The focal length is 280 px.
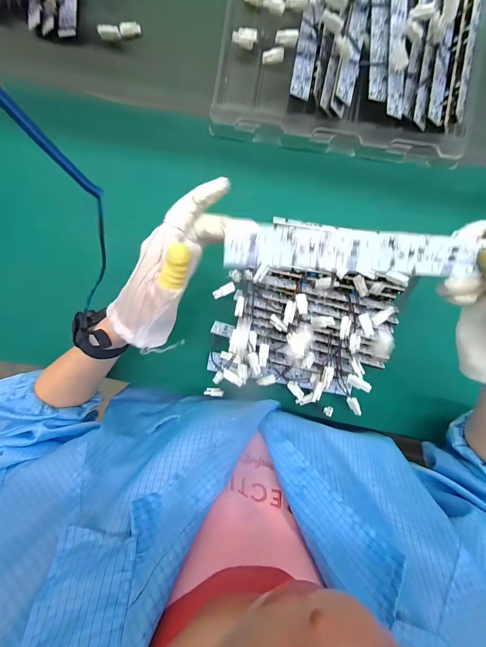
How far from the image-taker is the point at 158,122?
1.315 feet

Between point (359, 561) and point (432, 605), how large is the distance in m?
0.069

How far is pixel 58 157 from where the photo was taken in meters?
0.239

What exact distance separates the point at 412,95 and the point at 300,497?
0.458 metres

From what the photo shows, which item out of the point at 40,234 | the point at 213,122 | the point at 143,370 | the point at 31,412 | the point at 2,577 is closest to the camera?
the point at 2,577

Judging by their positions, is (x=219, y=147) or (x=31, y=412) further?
(x=219, y=147)

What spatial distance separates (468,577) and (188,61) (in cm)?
64.7

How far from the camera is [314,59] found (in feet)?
1.117

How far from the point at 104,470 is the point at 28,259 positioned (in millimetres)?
515

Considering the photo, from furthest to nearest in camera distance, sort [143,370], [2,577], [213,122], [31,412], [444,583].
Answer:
[143,370] → [213,122] → [31,412] → [444,583] → [2,577]

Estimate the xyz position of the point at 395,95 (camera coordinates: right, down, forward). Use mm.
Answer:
(181, -270, 334)

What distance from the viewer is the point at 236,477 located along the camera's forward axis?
0.244 metres

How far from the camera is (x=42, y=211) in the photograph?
57.4 cm

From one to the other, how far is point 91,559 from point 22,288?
0.576 meters

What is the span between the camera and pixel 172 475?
0.782ft

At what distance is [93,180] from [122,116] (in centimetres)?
9.2

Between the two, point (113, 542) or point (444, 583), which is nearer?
point (113, 542)

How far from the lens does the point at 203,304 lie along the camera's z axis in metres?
0.442

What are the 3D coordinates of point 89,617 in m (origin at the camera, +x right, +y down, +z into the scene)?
(-0.085, 0.164, 0.157)

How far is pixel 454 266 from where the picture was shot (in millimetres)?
184

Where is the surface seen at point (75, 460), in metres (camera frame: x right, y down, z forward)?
(-0.154, 0.126, 0.260)

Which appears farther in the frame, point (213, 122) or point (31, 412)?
point (213, 122)

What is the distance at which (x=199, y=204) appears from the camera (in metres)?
0.231
